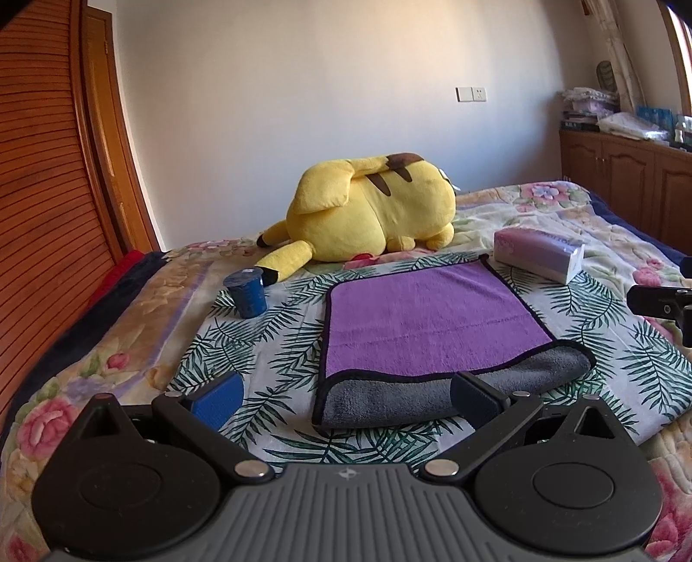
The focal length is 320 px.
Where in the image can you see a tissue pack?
[538, 253]

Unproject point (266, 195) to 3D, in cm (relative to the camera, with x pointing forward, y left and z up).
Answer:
(162.7, 44.4, 56.0)

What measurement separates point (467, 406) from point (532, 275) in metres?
0.452

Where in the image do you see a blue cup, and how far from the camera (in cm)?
(246, 292), 48.4 cm

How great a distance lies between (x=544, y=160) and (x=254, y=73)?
5.525ft

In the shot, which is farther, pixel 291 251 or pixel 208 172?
pixel 208 172

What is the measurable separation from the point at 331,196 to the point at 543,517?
0.633m

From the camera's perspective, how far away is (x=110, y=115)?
1168 millimetres

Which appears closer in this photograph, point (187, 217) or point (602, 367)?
point (602, 367)

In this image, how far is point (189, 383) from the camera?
0.376 m

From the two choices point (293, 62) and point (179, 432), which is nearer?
point (179, 432)

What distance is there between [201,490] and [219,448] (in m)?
0.017

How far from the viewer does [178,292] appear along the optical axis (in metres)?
0.633

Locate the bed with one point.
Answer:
[640,380]

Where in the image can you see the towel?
[415,315]

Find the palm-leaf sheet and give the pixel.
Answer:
(268,346)

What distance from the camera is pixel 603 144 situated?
1.087 metres

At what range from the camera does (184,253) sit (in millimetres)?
849

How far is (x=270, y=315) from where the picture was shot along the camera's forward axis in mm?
502

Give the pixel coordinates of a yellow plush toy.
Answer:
(371, 207)

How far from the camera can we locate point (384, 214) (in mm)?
668

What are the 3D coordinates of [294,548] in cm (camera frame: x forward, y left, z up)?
(3.9, 0.9, -3.9)

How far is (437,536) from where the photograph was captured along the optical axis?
4.1 centimetres
